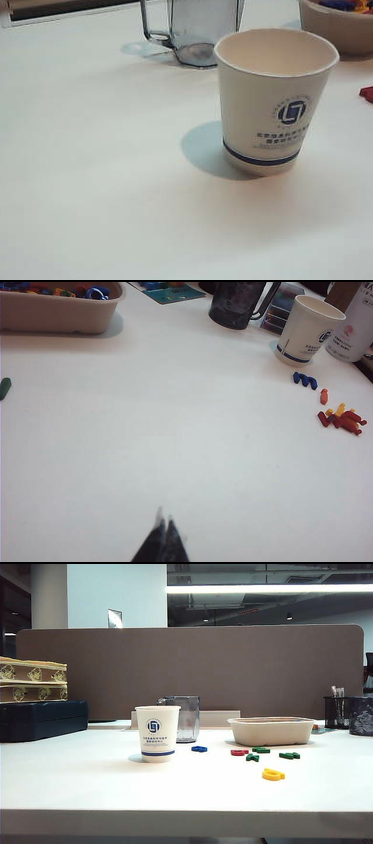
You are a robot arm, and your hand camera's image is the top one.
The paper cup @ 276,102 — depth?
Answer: 0.272 metres.
